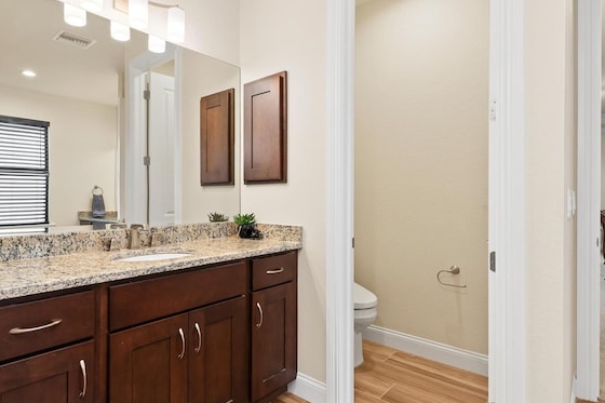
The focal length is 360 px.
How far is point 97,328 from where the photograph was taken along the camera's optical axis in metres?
1.28

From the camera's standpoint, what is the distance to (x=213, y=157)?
7.81 feet

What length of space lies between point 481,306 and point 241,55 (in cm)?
236

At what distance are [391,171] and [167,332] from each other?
6.60 feet

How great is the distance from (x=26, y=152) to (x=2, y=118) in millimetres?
169

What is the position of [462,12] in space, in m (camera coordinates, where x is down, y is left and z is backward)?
(-1.30, -1.10, -2.45)

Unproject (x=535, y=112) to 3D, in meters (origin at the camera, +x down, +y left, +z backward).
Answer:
(-0.35, -0.92, -1.42)

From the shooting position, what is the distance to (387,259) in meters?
2.89

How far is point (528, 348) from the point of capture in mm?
1456

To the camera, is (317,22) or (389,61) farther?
(389,61)

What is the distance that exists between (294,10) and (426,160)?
139 cm

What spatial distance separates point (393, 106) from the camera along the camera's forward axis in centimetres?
281

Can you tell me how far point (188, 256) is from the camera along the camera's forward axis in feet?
5.40

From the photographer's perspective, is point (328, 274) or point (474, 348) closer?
point (328, 274)

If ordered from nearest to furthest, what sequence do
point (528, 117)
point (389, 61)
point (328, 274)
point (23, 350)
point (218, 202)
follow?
point (23, 350) → point (528, 117) → point (328, 274) → point (218, 202) → point (389, 61)

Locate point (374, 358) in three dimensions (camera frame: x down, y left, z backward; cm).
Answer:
(115, -53, -267)

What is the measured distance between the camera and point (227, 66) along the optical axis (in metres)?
2.40

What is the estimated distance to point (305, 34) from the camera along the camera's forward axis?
210 cm

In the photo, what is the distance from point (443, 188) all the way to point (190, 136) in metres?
1.79

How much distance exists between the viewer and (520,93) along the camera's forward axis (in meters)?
1.44

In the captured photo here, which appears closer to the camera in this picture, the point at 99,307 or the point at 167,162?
the point at 99,307

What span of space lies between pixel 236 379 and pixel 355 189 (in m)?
1.82

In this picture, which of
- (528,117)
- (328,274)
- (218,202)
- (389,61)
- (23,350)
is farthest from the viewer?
(389,61)
